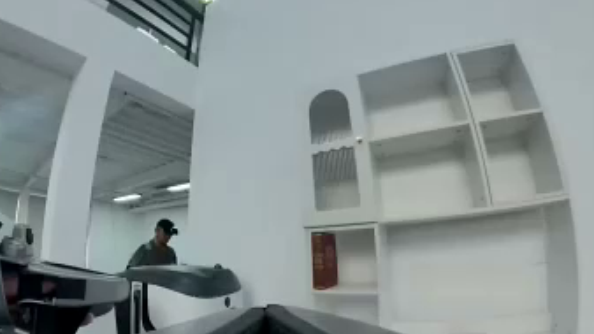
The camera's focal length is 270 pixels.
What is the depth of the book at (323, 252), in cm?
107.5
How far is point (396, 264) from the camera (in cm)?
109.0
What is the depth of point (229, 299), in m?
1.243
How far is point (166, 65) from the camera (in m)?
2.085
